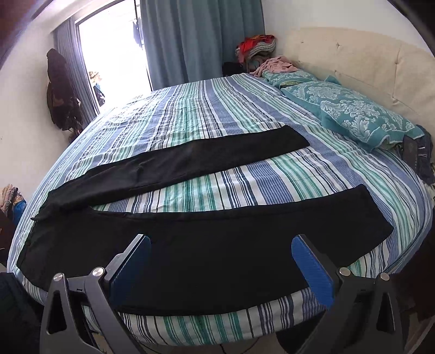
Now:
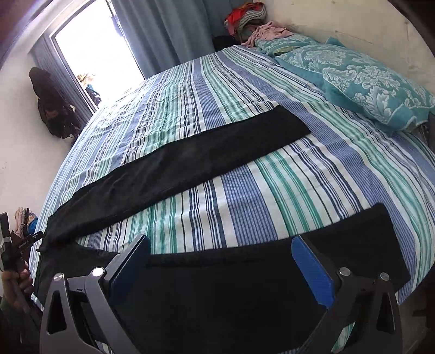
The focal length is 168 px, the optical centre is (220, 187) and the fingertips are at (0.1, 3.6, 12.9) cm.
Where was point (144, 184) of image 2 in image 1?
[175, 166]
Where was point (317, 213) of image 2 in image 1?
[318, 189]
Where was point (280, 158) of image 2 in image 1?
[288, 158]
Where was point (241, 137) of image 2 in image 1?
[259, 142]
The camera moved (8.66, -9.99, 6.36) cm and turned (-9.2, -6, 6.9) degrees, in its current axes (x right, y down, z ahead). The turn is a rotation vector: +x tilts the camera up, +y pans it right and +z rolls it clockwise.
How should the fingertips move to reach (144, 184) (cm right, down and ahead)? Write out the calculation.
In image 1: (175, 166)
Lens distortion: too large to triangulate
Estimated depth: about 33.5 cm
Right of the camera: about -16.3 cm
Down from the camera: about -0.6 cm
Offset = (right, down, depth) - fingertips = (-16.3, -0.6, 33.5) - (0.1, 3.6, 12.9) = (-16.4, -4.2, 20.6) cm
Between the fingers? no
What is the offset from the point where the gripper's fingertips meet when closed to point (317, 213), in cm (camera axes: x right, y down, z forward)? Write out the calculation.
In image 1: (318, 189)
Lens distortion: too large to triangulate
Estimated depth: about 19.9 cm
Right of the camera: about 13.3 cm
Down from the camera: about 3.6 cm
Offset = (right, down, depth) - fingertips = (13.3, 3.6, 19.9) - (0.1, 3.6, 12.9) = (13.2, 0.0, 7.0) cm
Between the fingers? no
